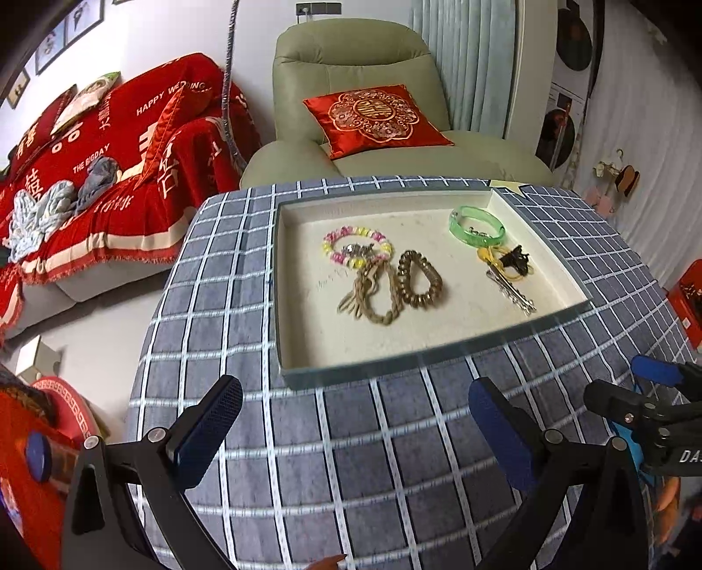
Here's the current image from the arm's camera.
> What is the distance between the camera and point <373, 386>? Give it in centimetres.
19 cm
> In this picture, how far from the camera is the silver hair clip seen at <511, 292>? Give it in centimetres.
23 cm
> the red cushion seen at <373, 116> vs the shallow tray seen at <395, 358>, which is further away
The red cushion
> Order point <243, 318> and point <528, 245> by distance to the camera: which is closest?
Point <243, 318>
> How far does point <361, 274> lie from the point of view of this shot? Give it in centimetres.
24 cm
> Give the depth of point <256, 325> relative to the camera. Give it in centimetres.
22 cm
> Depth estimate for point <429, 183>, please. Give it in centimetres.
39 cm
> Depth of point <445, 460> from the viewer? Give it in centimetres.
15 cm
